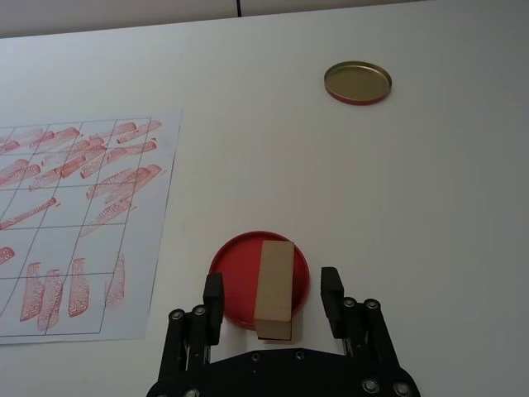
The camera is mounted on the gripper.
Of the gold disc and the stamp, the one farther from the camera is the gold disc.
The actual length of the stamp is close to 5.3 cm.
The width across the stamp works out to 1.9 cm.
